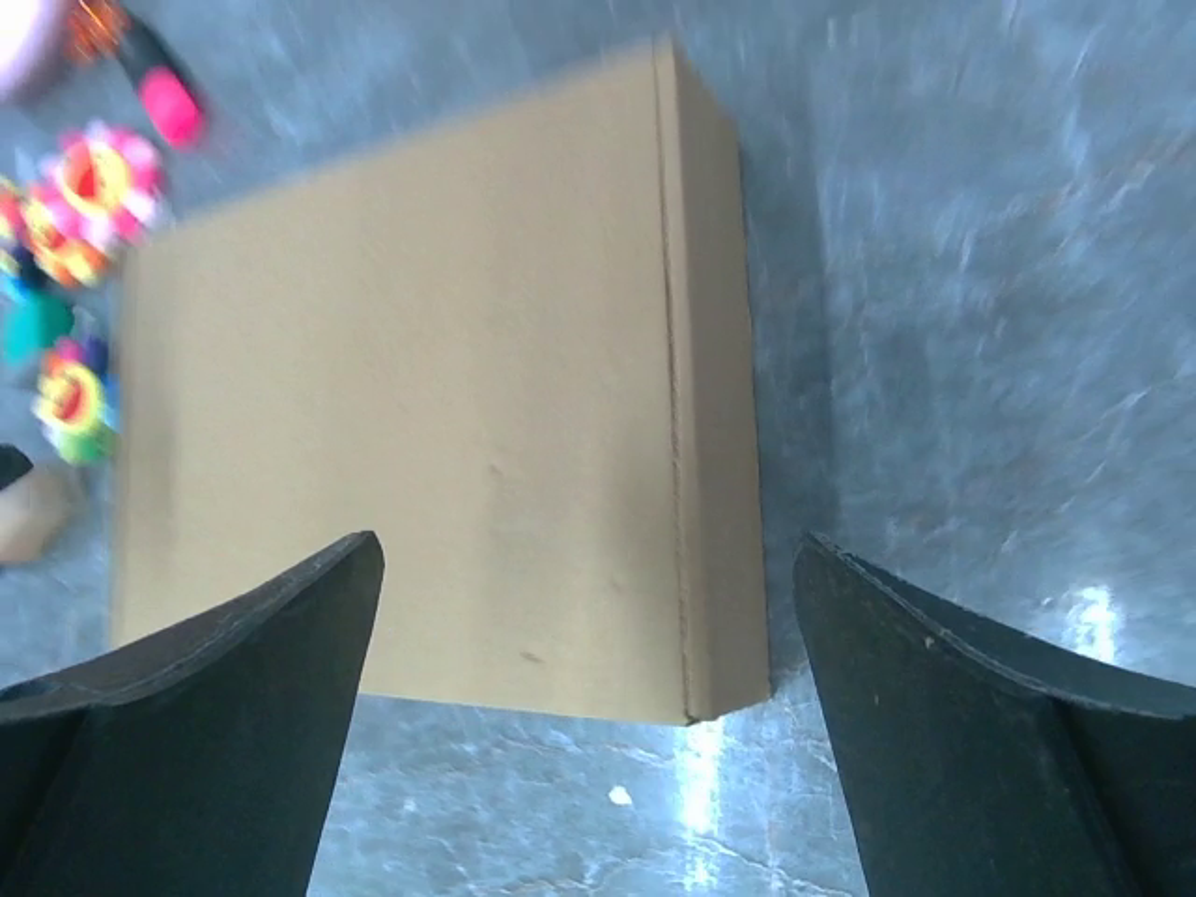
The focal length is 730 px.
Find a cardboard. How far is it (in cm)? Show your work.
Pixel: (462, 344)
Edge pixels: (414, 139), (443, 699)
Size in pixels = √((443 − 414)² + (699 − 139)²) = 561 px
Actual size ≈ 17.8 cm
Distance = focal length × actual size ÷ size in pixels = 730 × 17.8 ÷ 561 = 23.2 cm
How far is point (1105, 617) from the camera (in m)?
0.191
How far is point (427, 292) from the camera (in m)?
0.232
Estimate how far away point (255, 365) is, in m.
0.268
